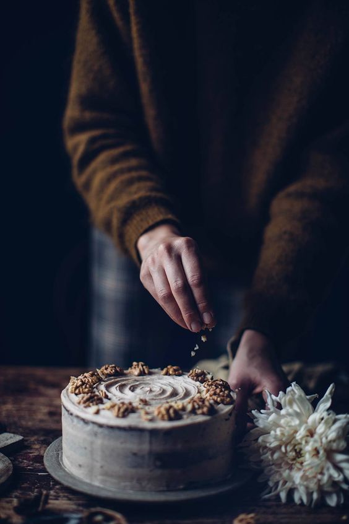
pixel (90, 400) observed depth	88.9 cm.
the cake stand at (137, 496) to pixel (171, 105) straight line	63.2 cm.
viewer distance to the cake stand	83.2 cm.
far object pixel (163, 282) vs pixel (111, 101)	Pixel (111, 101).
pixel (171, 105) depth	124.3 cm.
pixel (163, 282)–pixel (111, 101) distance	39.7 cm.
